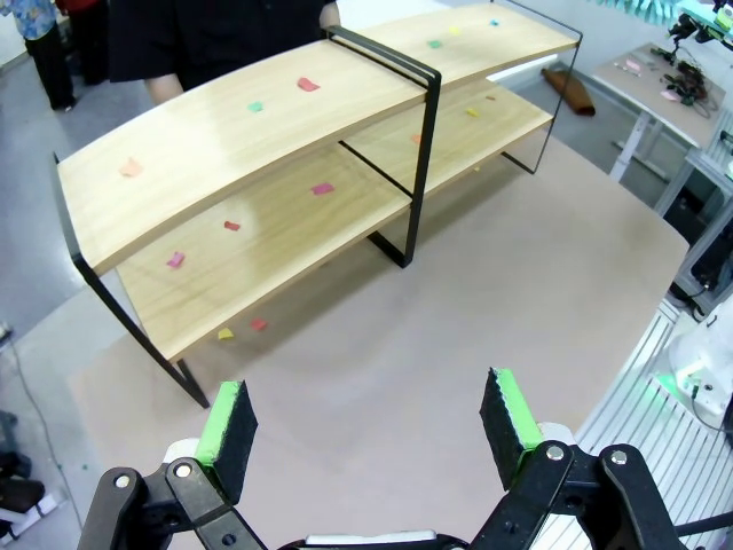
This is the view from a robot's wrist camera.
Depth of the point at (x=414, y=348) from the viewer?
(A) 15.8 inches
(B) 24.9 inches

B

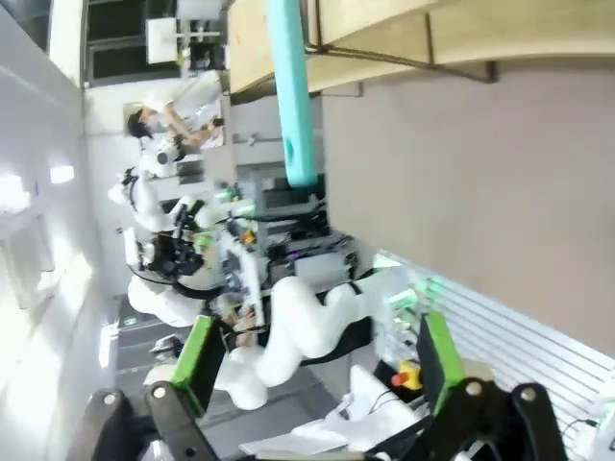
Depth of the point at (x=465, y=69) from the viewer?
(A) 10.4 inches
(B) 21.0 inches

B

